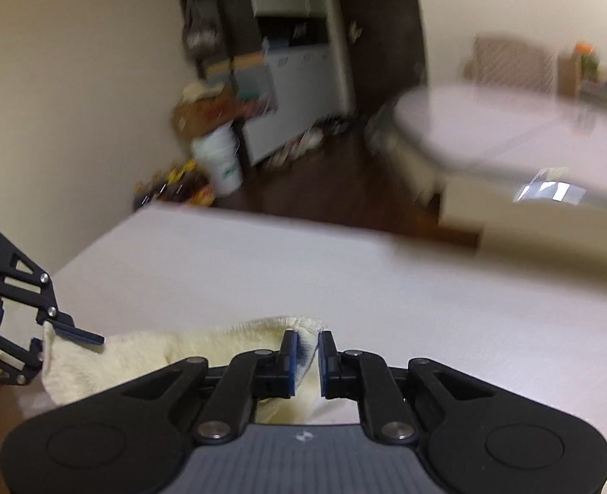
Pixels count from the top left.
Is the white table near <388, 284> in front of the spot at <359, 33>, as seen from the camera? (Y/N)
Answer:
Y
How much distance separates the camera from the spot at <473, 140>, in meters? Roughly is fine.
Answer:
0.33 m
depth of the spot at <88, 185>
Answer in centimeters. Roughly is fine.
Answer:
149 cm
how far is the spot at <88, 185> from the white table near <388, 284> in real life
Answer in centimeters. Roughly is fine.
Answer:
183 cm
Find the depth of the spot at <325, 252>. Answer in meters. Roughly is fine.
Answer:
0.35 m
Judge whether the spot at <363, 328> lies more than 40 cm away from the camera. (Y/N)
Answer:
N
